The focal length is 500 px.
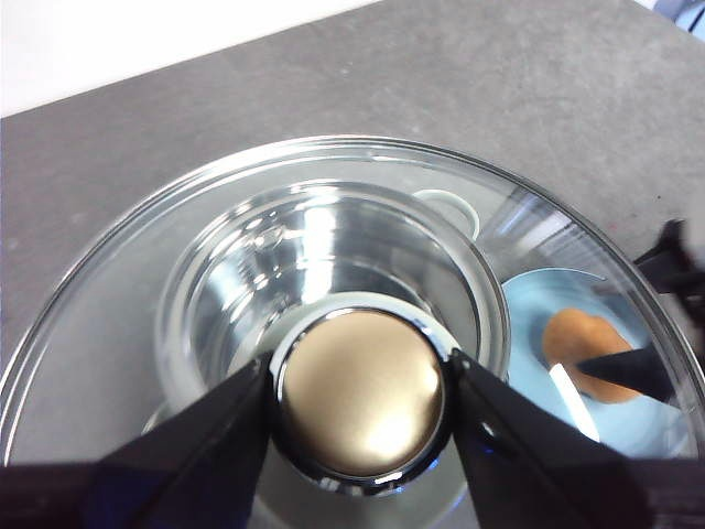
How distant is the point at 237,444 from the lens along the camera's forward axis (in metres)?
0.097

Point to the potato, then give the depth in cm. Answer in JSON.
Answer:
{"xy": [589, 347], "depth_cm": 45.1}

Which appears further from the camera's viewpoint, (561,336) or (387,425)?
(561,336)

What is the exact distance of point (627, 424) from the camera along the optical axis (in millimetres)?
450

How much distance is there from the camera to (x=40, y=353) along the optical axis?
15.5 cm

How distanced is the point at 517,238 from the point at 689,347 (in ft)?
0.217

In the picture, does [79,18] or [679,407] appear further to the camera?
[79,18]

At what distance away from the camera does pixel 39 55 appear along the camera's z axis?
23.26 inches

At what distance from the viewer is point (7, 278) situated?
49.8cm

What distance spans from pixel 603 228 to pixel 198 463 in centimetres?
59.4

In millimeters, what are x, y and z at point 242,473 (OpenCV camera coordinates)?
(-24, 42, 101)

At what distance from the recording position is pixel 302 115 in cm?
65.7

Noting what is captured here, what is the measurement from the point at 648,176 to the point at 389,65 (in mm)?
381

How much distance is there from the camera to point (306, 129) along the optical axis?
25.30 inches

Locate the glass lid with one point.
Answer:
[133, 299]

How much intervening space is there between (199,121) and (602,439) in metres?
0.569

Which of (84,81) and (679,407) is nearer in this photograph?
(679,407)

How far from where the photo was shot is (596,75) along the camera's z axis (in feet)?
2.469

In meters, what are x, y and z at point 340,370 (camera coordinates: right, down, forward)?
(-0.004, 0.023, 0.109)
